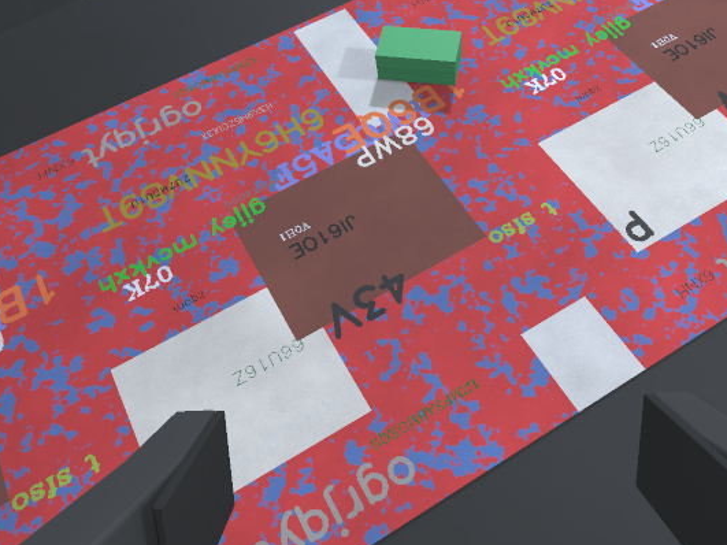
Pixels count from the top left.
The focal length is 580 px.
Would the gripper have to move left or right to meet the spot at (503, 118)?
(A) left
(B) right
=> (B) right
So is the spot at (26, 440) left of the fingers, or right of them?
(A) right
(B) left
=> (B) left
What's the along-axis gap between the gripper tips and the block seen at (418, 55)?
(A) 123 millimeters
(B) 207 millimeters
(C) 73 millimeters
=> (B) 207 millimeters
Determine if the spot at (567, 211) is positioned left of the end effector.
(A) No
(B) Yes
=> (A) No
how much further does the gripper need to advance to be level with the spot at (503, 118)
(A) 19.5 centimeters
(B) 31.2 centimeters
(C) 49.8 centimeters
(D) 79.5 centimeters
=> (A) 19.5 centimeters
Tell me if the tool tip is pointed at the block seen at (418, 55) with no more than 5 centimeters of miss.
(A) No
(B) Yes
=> (A) No
